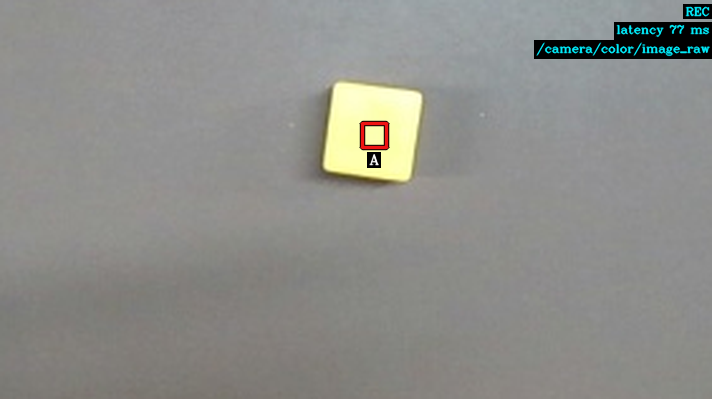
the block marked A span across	5.3 cm
